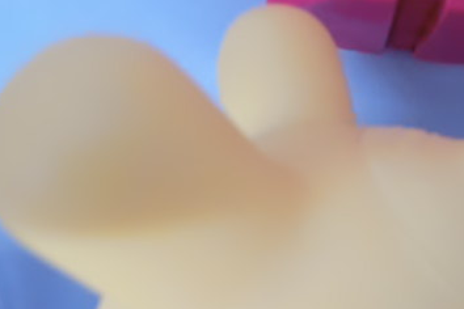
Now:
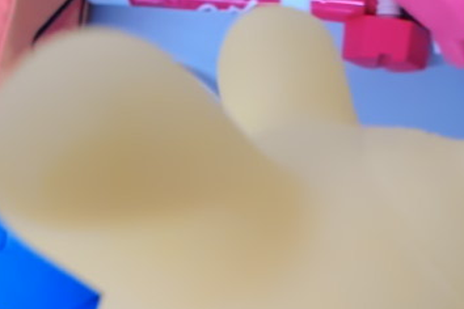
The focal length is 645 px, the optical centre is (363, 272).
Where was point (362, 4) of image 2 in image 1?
out of view
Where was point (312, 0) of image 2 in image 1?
out of view
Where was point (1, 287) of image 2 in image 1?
out of view
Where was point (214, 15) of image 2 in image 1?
out of view
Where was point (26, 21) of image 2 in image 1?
out of view
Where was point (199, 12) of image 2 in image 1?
out of view
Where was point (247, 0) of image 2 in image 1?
out of view
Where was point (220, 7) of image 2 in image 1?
out of view
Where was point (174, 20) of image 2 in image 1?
out of view
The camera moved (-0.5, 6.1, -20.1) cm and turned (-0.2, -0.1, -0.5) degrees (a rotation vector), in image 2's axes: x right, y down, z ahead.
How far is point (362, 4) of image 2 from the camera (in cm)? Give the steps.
Match in image 1: out of view, so can't triangulate
Depth ≈ 27.5 cm
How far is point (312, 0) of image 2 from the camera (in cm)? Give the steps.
Match in image 1: out of view, so can't triangulate
Depth ≈ 27.7 cm
